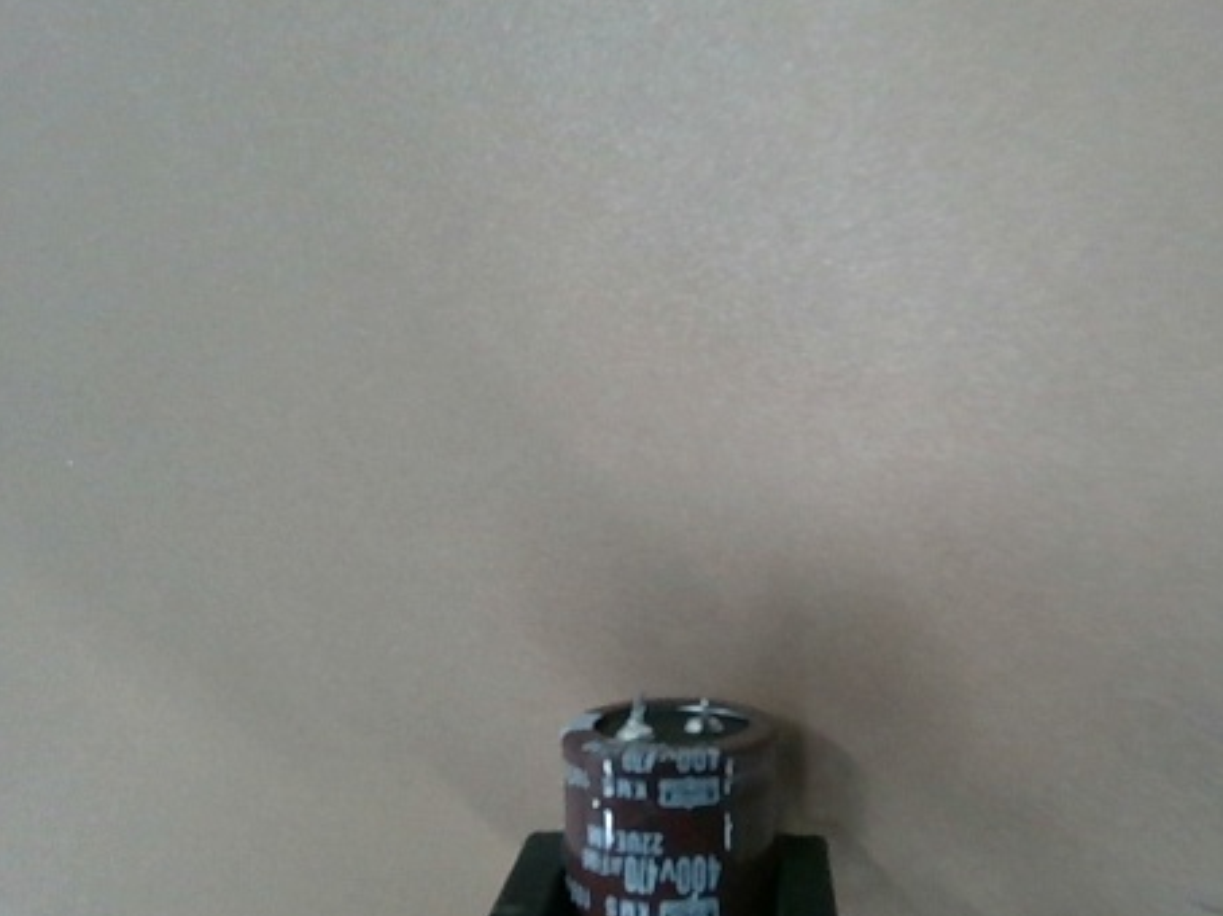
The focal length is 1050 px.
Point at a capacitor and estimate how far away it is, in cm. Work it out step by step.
Position in the image: (672, 779)
Opposite edges: (569, 894), (771, 894)
Apparent span = 771 - 569 = 202 px
True span ≈ 2.7 cm
Depth = focal length × true span / apparent span = 1050 × 2.7 / 202 = 14.0 cm
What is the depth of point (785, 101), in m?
0.159
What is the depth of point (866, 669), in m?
0.163
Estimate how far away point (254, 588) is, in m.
0.185
